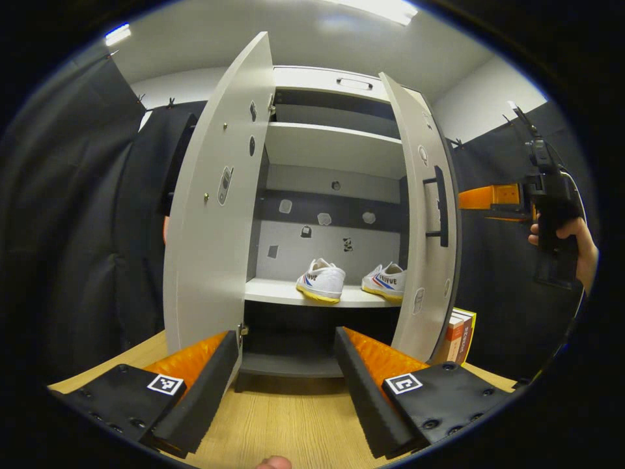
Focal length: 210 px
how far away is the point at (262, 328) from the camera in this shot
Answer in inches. 25.8 in
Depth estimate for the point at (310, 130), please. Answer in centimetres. 46.0 cm
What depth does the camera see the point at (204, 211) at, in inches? 6.8 in
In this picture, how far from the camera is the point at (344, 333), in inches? 5.3 in
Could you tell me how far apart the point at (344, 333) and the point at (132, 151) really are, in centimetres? 120.8 cm
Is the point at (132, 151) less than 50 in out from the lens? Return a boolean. true
